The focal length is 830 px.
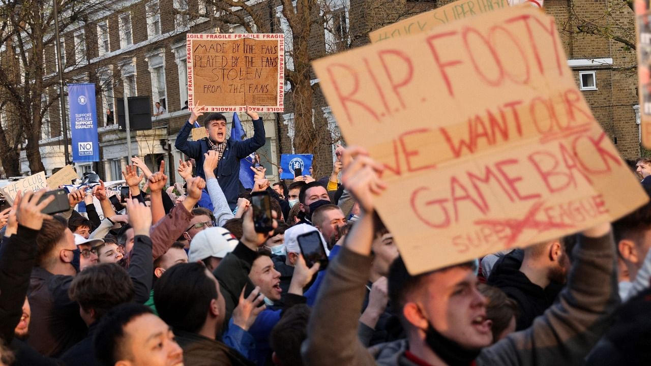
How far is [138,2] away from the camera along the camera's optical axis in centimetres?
3328

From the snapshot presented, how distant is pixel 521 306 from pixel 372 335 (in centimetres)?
72

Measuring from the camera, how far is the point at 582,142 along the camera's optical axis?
243 cm

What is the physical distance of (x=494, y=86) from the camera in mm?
2457

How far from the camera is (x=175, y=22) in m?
18.6

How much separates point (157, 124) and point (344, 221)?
33731mm

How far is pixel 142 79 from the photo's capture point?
3897cm

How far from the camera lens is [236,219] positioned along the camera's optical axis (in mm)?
5484

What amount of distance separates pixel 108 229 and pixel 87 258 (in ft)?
5.51

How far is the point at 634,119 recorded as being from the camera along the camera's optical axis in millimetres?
25984

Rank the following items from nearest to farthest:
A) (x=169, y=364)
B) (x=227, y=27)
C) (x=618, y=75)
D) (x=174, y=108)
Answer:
(x=169, y=364)
(x=227, y=27)
(x=618, y=75)
(x=174, y=108)

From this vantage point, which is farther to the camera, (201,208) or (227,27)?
(227,27)

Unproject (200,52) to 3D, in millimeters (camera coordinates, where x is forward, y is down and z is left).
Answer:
(9977, -1567, 1506)

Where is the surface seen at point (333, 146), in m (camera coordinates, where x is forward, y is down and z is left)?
(24.20, -1.07, -0.23)

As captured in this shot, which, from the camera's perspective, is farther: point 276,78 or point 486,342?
point 276,78

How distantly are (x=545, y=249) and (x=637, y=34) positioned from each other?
5.07 feet

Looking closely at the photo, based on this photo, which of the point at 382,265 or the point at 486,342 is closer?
the point at 486,342

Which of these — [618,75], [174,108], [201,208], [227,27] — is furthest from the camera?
[174,108]

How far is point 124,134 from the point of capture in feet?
132

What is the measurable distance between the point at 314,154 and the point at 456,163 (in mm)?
14770

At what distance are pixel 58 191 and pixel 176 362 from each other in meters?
1.05

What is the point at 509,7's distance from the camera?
8.32ft

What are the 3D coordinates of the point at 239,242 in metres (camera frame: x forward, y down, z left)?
(3.87, 0.28, 0.40)
